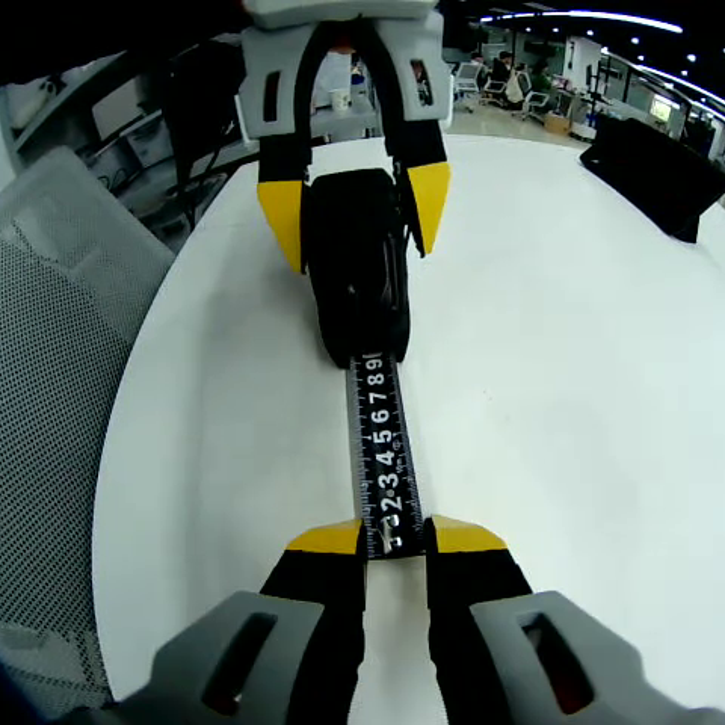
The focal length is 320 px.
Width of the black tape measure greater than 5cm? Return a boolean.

false

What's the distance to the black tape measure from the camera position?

11.8cm

